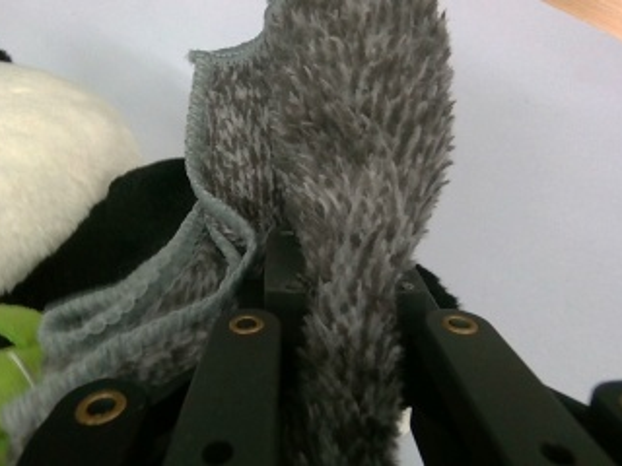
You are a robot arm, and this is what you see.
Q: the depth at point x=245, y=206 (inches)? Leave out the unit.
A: 4.6
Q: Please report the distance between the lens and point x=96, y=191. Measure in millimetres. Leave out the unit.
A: 133
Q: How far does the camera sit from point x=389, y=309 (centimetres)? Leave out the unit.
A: 7.9
